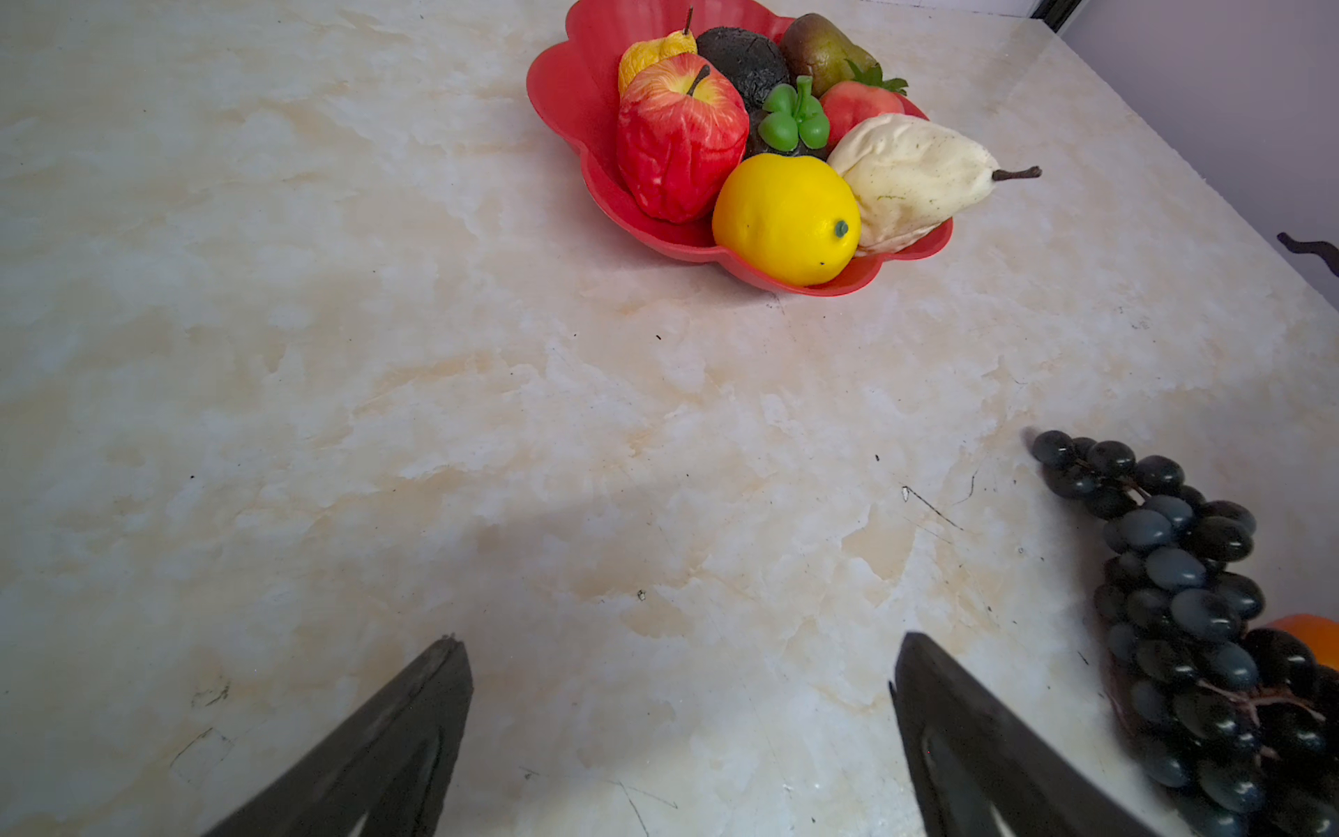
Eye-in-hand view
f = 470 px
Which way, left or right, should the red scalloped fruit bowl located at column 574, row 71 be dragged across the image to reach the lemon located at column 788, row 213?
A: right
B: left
A
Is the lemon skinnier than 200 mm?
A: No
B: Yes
B
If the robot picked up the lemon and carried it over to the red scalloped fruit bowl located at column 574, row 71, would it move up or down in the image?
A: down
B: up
B
